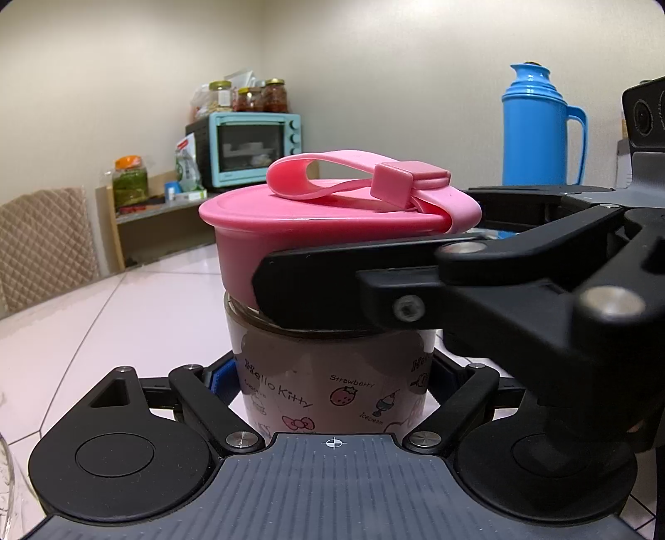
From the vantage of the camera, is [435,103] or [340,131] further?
[340,131]

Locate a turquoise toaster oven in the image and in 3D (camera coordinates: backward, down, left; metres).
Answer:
(254, 146), at (-1.182, -0.529, 0.330)

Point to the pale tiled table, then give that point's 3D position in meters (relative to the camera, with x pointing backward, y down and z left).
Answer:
[125,316], at (-0.319, 0.051, 0.256)

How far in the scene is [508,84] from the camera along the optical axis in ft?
2.413

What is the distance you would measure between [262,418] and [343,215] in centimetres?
7.8

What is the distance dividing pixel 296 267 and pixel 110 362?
0.270m

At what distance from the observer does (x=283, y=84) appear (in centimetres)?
117.4

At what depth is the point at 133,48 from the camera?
2.705ft

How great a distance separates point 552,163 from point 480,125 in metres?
0.558

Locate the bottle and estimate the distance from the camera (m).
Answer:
(328, 386), 0.087 m

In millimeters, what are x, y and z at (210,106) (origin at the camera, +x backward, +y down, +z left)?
(-1010, -646, 479)

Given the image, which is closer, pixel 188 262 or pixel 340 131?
pixel 188 262

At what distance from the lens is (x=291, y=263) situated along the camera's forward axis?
72 millimetres

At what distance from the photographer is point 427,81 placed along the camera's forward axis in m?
0.897

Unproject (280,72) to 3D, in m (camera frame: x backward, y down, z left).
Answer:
(-1.256, -0.967, 0.257)

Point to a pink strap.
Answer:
[353, 177]

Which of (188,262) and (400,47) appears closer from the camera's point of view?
(188,262)

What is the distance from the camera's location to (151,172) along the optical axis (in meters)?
1.061

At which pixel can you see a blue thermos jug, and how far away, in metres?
(540, 125), 0.377 metres

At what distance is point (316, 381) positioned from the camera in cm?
8.7

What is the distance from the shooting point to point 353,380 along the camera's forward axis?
0.087m

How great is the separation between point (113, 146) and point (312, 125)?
848 millimetres
